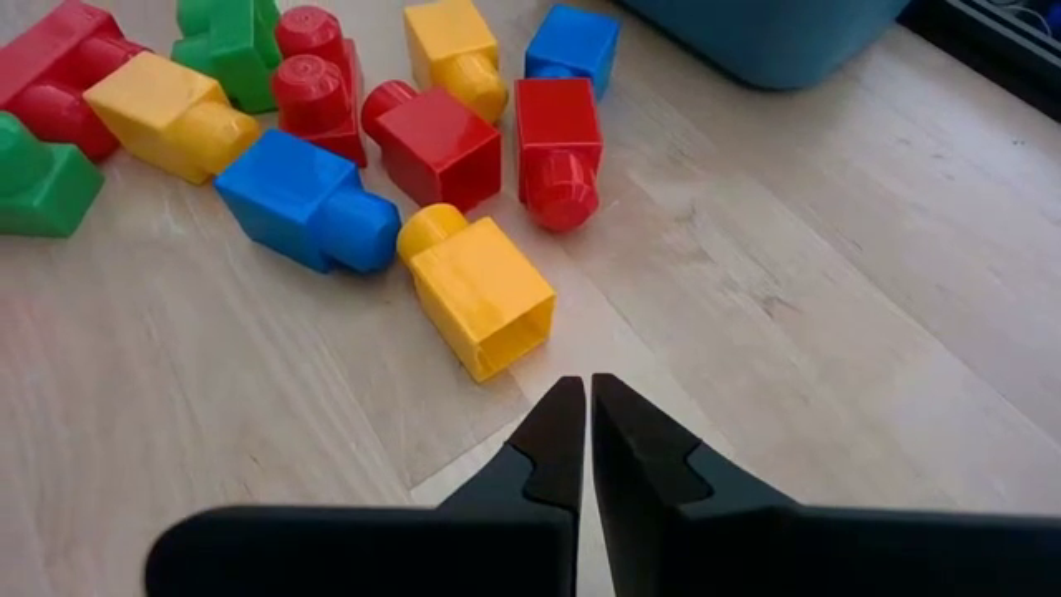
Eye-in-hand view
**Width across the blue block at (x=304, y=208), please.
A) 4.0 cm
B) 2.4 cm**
A

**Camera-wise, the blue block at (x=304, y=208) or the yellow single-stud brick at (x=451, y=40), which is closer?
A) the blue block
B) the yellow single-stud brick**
A

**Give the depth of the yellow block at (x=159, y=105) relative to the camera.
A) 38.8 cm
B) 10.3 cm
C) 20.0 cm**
C

